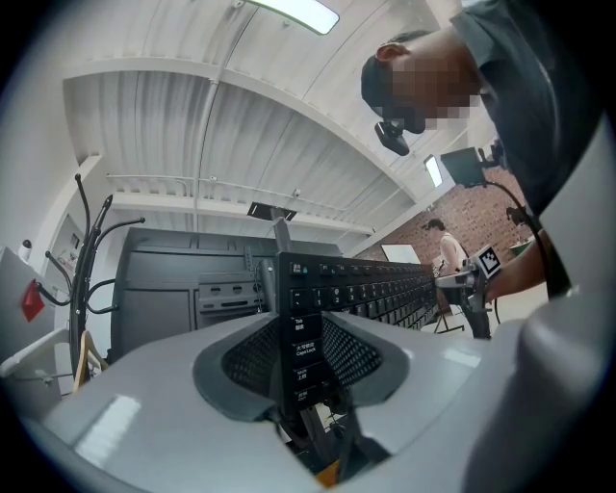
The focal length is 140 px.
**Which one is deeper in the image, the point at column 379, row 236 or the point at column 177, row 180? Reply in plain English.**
The point at column 379, row 236 is the more distant one.

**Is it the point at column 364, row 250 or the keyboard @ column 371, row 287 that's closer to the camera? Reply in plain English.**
Pretty sure it's the keyboard @ column 371, row 287.

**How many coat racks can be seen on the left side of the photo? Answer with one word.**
One

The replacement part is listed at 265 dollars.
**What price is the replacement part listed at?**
The replacement part is listed at 265 dollars.

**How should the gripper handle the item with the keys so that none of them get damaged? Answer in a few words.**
Grip its edges gently.

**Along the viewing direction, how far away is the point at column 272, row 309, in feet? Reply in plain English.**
The camera is 1.3 feet from the point at column 272, row 309.

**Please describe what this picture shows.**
A wide-angle view from a gripper shows its jaws around a black keyboard, with a person wearing a head-mounted device on the right, another person in the background, a coat rack on the left and a white ceiling overhead.

